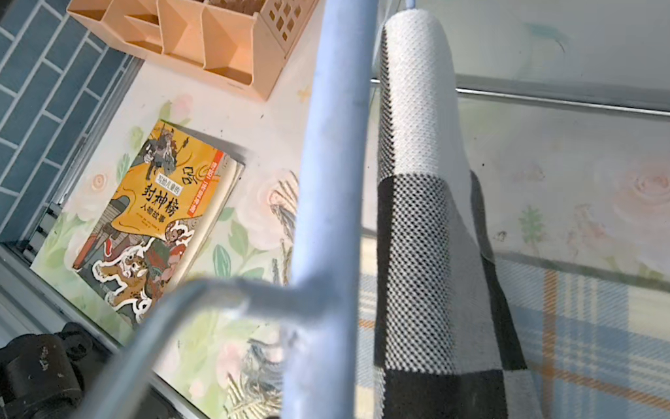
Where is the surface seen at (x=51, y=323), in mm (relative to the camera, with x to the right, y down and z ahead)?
(-387, 145, 578)

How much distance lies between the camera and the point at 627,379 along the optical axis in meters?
0.409

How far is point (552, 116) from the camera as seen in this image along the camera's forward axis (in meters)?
0.490

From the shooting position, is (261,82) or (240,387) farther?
(261,82)

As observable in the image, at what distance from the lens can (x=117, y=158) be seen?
0.624 m

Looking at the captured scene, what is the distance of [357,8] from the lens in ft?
0.261

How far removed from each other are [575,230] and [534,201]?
4.4 centimetres

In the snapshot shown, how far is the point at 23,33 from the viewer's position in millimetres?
563

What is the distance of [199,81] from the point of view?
0.619m

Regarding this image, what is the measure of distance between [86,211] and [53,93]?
0.183 m

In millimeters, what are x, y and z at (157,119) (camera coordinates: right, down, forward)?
(-263, -124, 624)

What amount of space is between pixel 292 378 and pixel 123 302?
1.799 feet

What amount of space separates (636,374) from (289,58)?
19.12 inches

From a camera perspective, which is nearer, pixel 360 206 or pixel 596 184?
pixel 360 206

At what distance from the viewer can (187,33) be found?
0.594 metres

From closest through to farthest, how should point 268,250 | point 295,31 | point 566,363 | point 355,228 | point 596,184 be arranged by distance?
point 355,228
point 566,363
point 596,184
point 268,250
point 295,31

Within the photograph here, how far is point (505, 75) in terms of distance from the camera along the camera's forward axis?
20.29 inches
